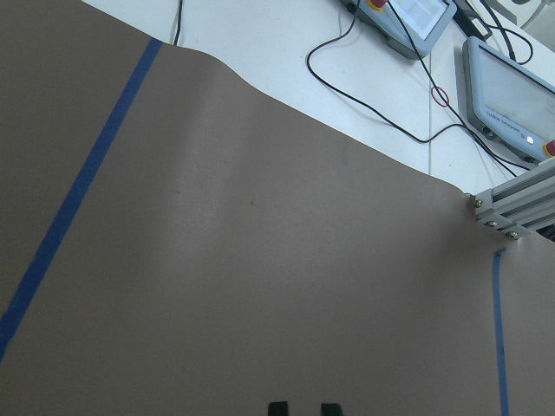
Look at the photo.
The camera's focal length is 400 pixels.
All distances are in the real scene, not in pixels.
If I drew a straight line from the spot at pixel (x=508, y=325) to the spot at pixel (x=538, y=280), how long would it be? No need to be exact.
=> 9 centimeters
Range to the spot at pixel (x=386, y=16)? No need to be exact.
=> 67 centimeters
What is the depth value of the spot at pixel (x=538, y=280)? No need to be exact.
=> 46 centimeters
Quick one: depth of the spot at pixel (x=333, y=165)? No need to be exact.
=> 39 centimeters
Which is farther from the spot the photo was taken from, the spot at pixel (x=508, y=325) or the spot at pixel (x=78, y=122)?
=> The spot at pixel (x=508, y=325)
